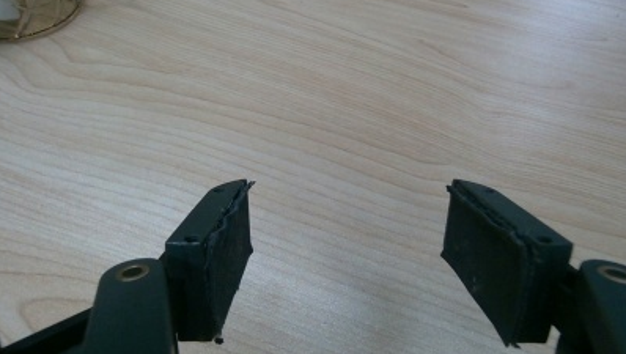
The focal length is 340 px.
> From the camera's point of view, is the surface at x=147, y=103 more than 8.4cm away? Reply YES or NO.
YES
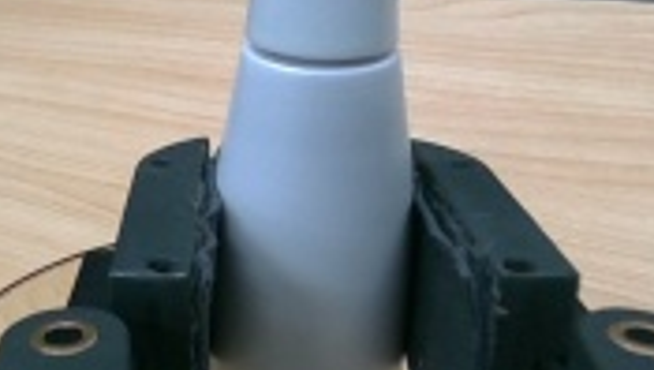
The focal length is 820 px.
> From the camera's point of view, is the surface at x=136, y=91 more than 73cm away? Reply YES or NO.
NO
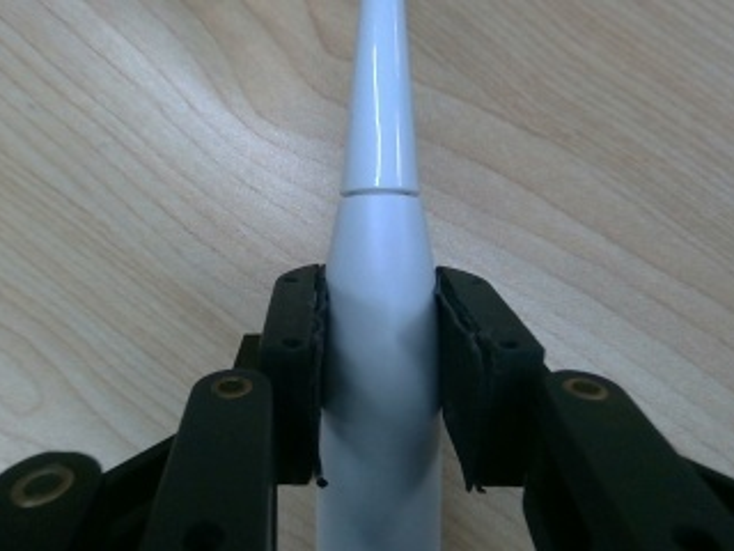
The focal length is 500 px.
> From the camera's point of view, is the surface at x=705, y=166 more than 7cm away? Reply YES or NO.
YES
